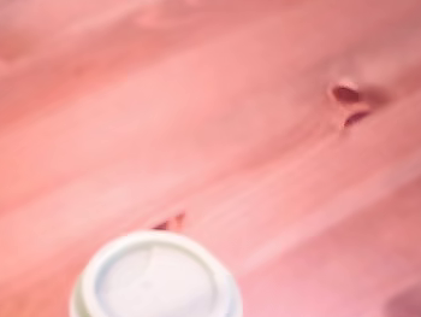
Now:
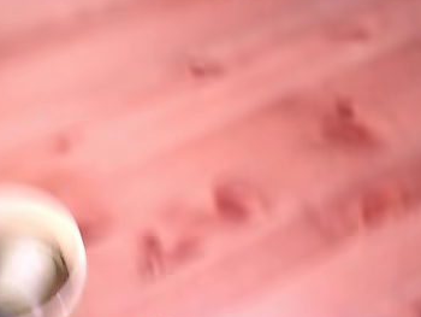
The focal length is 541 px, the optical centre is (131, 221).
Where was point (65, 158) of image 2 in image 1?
hidden
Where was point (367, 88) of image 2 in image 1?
out of view
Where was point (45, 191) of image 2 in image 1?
hidden
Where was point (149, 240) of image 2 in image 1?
out of view
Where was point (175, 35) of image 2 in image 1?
[309, 36]
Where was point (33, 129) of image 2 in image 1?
[113, 202]
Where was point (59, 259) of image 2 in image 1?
out of view
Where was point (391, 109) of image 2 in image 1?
out of view
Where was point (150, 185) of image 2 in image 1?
[291, 300]
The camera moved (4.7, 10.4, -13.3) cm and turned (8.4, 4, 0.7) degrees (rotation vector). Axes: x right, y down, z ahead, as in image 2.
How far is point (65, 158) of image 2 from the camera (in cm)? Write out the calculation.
In image 1: hidden, so can't triangulate
Estimated depth ≈ 40.8 cm
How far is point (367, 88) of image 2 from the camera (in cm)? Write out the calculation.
In image 1: out of view, so can't triangulate
Estimated depth ≈ 46.9 cm
